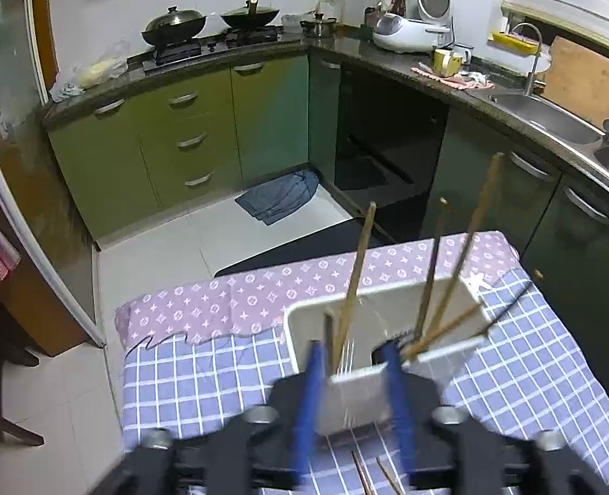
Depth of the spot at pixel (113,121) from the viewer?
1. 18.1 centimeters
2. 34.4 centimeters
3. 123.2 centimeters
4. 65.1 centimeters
3.
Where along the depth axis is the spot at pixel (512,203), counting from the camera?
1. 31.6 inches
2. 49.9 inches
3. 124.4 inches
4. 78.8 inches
1.
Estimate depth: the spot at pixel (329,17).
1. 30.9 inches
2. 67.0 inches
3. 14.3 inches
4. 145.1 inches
2.
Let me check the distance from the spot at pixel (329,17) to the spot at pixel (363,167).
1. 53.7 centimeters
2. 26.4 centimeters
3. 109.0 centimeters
3.
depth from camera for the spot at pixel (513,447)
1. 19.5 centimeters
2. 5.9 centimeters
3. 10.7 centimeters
2.
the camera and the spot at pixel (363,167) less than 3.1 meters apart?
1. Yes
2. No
1.
